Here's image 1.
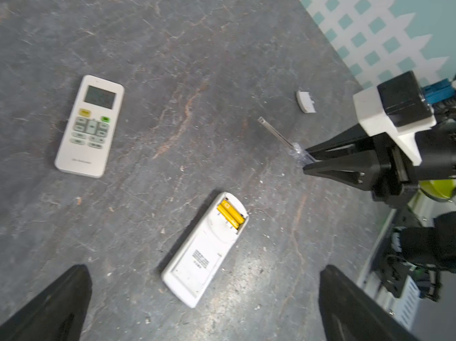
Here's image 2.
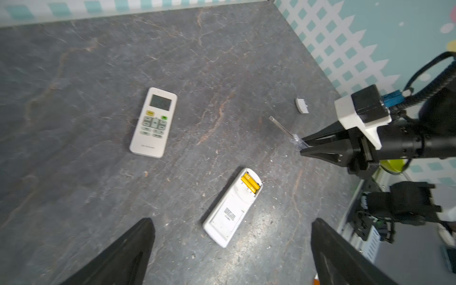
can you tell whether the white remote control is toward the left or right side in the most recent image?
left
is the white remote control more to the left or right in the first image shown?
left
